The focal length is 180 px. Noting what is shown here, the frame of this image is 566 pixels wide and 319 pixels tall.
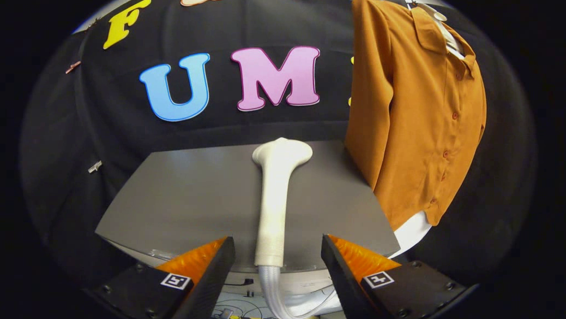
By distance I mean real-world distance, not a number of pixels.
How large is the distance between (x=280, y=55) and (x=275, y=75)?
9.9cm

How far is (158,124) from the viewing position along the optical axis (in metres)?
0.628

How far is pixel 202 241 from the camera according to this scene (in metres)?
0.202

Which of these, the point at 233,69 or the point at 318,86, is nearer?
the point at 233,69

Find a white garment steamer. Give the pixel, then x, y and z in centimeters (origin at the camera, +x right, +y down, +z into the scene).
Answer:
[274,200], at (-1.2, 6.7, 25.0)

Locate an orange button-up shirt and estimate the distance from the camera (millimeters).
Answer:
[418, 108], 216 millimeters

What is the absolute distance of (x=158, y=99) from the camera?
0.567 metres

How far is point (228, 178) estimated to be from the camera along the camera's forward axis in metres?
0.324

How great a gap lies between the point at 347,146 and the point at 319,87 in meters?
0.437

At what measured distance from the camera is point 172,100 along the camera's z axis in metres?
0.593

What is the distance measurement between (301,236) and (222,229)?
0.359 feet

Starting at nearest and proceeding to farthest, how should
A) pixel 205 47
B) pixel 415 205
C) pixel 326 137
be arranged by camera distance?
pixel 415 205 < pixel 205 47 < pixel 326 137

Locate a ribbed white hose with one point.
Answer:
(276, 294)

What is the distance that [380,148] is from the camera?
0.834ft

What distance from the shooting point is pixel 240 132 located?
75.6 centimetres

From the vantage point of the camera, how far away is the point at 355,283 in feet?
0.220

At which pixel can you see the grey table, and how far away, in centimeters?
(182, 195), 28.2 centimeters

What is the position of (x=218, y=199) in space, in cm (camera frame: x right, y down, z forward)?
(-10.7, 7.5, 27.8)

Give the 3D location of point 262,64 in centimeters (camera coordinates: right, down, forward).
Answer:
(-7.8, -42.4, 60.3)

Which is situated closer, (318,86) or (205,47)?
(205,47)

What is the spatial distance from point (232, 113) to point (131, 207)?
1.865 ft
